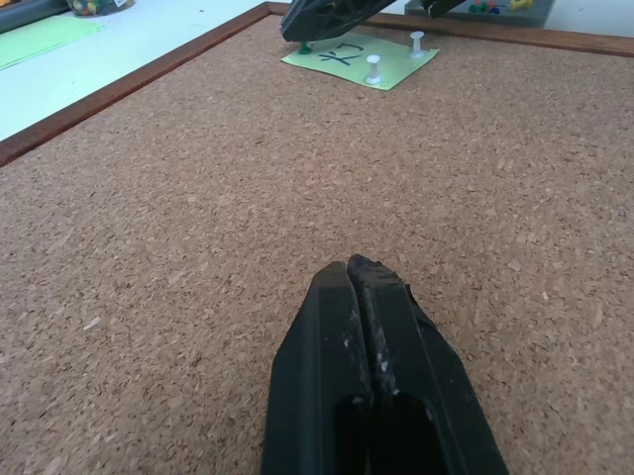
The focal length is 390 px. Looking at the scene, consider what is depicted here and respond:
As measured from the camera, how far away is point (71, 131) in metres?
0.19

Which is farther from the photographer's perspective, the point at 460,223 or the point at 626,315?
the point at 460,223

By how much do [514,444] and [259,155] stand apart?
12.7cm

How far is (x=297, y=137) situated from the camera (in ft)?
0.54

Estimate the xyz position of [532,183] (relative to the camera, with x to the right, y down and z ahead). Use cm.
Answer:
(7.3, -2.0, 13.2)

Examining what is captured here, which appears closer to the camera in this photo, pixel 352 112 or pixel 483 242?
pixel 483 242

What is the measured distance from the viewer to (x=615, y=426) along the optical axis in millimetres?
80

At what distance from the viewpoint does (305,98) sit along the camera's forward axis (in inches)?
7.34

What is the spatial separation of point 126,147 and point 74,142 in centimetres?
2.9

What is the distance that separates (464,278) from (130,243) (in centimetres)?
10.6

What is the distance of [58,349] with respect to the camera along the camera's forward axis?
0.10m

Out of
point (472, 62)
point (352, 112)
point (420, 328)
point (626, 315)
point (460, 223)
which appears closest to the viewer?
point (420, 328)

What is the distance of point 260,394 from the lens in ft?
0.30

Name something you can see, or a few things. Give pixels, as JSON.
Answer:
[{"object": "small dark tray", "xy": [485, 9]}]

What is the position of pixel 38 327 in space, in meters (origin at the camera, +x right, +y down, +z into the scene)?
(-0.080, 0.025, 0.110)

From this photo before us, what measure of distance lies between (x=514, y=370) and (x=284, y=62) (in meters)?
0.19

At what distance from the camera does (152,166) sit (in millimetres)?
159

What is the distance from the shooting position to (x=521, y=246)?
11.4cm
